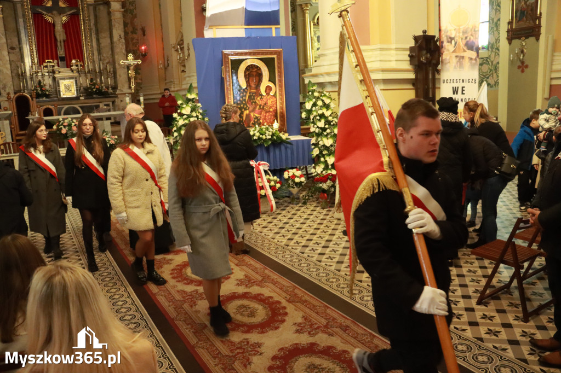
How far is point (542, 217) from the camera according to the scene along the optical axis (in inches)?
117

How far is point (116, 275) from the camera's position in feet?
17.3

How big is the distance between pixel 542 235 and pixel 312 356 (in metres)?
1.72

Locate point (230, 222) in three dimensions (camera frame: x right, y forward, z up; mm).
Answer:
(-405, 3914, -294)

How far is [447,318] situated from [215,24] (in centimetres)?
836

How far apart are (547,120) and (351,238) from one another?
15.4 feet

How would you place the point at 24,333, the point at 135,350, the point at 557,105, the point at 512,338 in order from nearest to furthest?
the point at 135,350 < the point at 24,333 < the point at 512,338 < the point at 557,105

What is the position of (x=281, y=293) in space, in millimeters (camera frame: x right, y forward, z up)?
(13, 4555, -1007)

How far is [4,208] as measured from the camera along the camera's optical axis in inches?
170

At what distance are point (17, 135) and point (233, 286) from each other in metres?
12.3

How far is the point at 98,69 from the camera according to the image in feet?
61.1

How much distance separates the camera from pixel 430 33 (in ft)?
28.4

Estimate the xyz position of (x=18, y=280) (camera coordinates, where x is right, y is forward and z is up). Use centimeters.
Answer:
(-124, 229, -45)

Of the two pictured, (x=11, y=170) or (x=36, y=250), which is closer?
(x=36, y=250)

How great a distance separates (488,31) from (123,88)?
42.1ft

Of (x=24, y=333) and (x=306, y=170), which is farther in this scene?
(x=306, y=170)

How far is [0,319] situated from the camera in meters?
2.12

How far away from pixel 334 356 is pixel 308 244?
2.62 meters

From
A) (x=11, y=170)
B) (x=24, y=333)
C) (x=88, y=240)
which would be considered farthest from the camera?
(x=88, y=240)

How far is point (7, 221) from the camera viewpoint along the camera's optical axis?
4348mm

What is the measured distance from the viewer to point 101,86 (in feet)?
59.0

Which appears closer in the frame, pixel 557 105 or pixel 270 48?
pixel 557 105

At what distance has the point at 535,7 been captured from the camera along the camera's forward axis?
10617 mm
